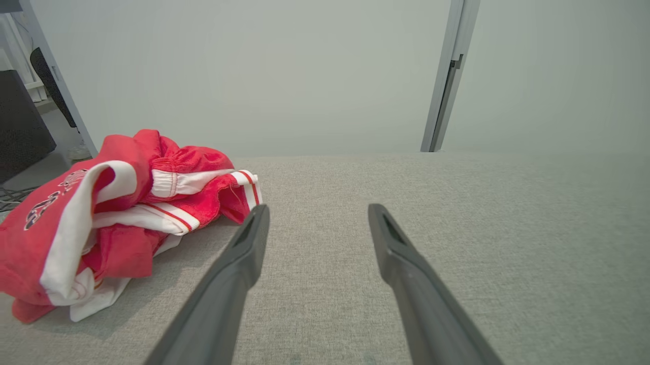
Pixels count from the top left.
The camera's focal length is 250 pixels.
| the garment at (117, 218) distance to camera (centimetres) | 18.2 |
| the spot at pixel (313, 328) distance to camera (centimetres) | 17.6 |
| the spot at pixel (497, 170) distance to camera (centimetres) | 36.9 |
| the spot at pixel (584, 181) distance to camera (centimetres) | 33.9 |
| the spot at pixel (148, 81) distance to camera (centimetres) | 61.5 |
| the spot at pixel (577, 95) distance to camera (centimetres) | 65.4 |
